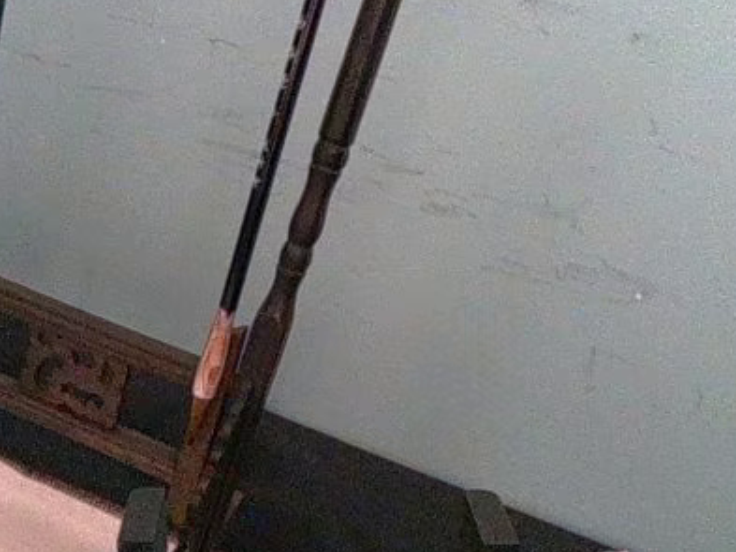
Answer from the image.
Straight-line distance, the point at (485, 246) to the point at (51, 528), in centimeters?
~27.8 centimeters
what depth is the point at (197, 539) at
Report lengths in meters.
~0.293 meters
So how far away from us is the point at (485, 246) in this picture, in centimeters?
~44.2 centimeters
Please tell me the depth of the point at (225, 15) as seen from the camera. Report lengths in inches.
~17.0 inches
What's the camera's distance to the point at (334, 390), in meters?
~0.481 meters
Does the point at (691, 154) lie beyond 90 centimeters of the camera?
No
